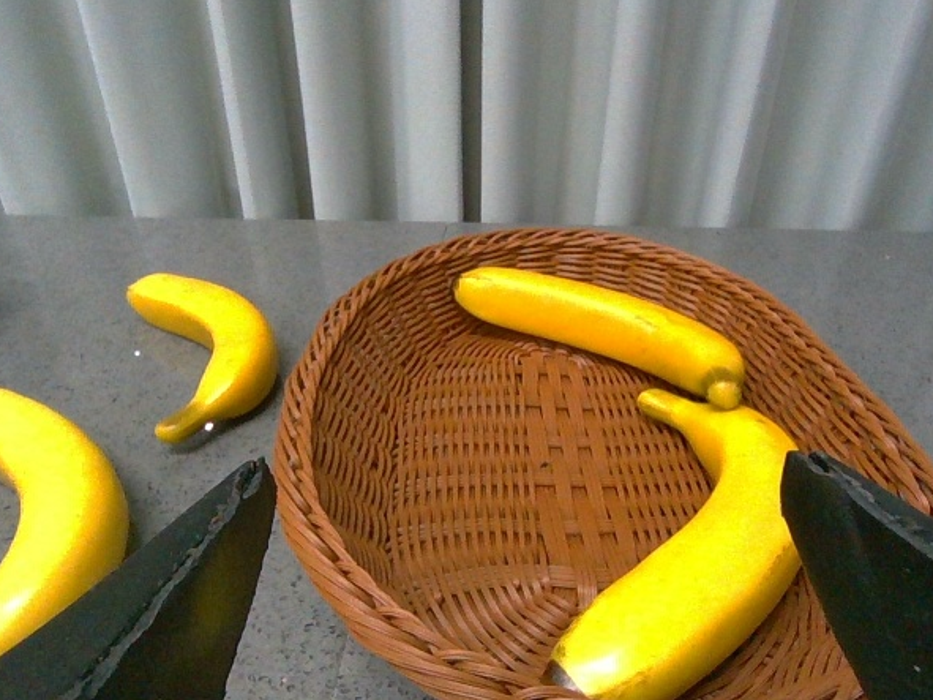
Operator: What does the arm have to do, in the gripper's frame, to bring its fingertips to the rough woven wicker basket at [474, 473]? Measure in cm.
Robot: Left by 0.1 centimeters, down by 14.4 centimeters and forward by 15.5 centimeters
Operator: How far past the fingertips, in the pointing direction, is the yellow banana at [627, 329]? Measure in cm.
Robot: 23.7 centimeters
Operator: Left or right: which way must the jaws travel to line up with the yellow banana at [627, 329]?
Robot: Right
